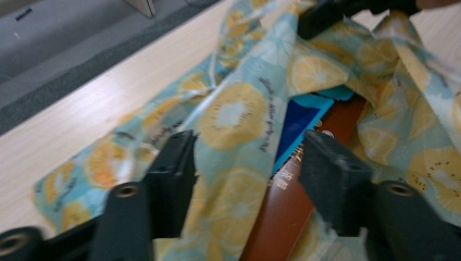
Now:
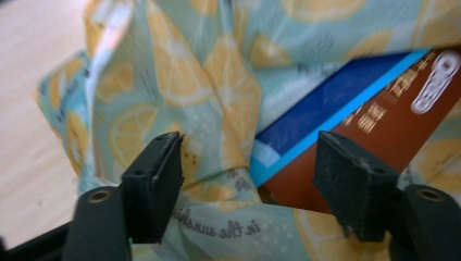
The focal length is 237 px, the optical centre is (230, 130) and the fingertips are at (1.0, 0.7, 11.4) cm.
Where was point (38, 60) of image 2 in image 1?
[36, 168]
